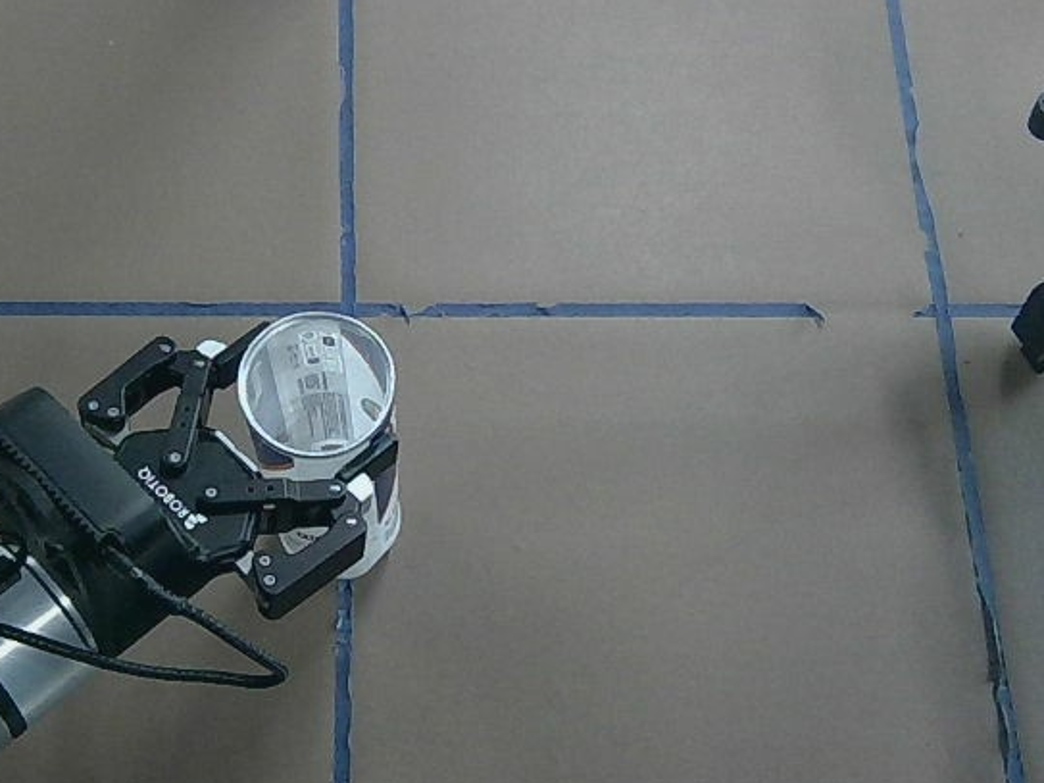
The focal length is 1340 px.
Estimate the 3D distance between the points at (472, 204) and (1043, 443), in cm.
40.4
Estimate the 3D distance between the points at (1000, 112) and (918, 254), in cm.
13.8
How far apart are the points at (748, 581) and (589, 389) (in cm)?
16.0
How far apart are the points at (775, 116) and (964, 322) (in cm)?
19.5
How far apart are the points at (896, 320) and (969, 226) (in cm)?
9.7
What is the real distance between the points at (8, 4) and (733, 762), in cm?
72.5
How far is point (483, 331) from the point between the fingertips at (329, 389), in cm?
24.7
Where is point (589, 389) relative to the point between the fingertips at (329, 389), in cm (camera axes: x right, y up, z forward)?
16.3, 1.3, 21.1
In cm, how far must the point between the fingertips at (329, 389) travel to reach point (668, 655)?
29.2
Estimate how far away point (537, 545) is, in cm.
83.9
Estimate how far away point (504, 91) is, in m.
0.960
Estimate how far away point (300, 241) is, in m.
0.915
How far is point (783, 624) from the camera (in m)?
0.824
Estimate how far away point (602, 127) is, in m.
0.947
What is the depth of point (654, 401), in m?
0.877
